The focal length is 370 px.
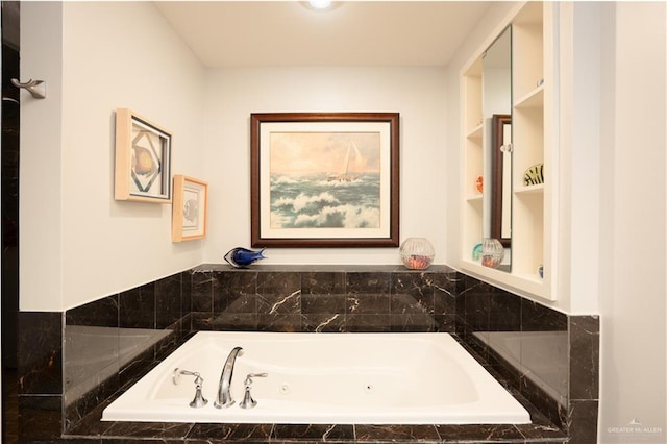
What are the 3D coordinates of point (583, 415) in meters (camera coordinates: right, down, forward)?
(0.84, 0.65, 1.23)

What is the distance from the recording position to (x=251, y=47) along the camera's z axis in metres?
2.26

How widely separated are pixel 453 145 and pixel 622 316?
4.81 feet

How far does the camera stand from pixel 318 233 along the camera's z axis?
2521mm

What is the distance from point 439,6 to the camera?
6.03ft

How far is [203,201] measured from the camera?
7.92 feet

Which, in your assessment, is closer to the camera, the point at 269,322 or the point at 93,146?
the point at 93,146

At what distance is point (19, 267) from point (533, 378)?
190cm

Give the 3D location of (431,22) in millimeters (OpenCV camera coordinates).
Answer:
(533, -1079, 1980)

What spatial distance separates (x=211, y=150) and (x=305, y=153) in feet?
2.21

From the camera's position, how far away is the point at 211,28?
204cm

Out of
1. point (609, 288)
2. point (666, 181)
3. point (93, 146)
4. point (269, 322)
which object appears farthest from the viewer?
point (269, 322)

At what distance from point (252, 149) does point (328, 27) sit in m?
0.92

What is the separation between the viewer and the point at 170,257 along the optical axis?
2053 millimetres

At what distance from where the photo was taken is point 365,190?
8.24 feet

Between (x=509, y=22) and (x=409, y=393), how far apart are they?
6.35ft

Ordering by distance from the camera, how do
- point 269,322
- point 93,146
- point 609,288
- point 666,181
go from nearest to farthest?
1. point 666,181
2. point 609,288
3. point 93,146
4. point 269,322

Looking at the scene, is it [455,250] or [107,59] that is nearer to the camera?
[107,59]

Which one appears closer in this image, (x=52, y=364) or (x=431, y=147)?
(x=52, y=364)

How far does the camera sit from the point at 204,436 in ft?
4.08

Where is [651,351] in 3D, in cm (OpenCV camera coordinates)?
(91, 37, 105)

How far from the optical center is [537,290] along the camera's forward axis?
138 cm

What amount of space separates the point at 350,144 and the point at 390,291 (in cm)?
102
